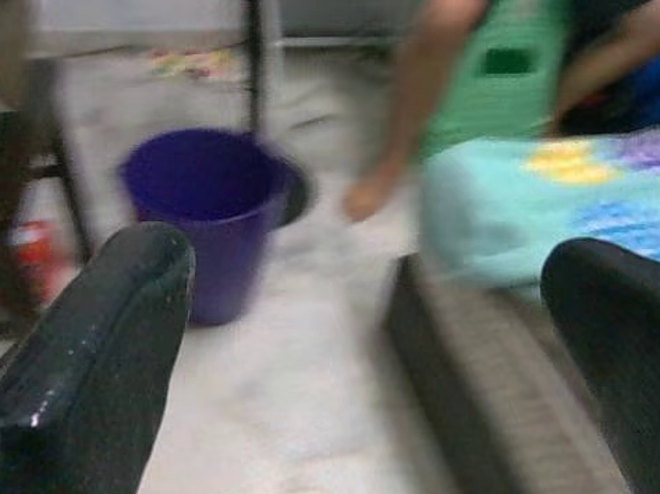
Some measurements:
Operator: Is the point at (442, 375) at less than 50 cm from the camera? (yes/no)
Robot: No
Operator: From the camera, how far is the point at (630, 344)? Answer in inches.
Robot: 3 in
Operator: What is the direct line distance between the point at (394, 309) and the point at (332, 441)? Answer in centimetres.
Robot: 24 cm
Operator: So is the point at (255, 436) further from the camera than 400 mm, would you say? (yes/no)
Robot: Yes
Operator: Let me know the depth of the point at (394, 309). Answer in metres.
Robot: 1.00 m
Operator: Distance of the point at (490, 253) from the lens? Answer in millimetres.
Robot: 682 mm
